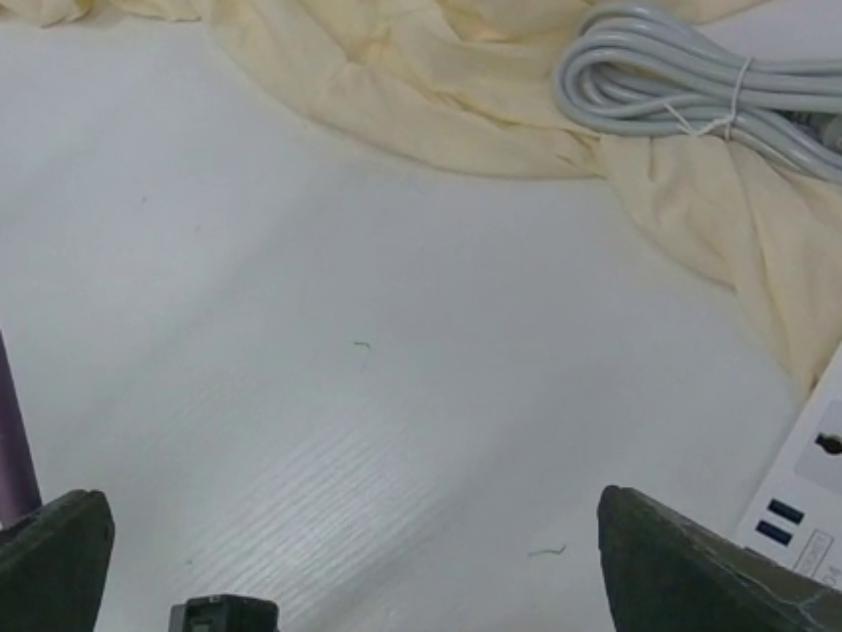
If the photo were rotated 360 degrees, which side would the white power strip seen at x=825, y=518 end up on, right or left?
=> right
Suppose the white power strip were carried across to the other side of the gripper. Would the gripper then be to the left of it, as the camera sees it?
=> no
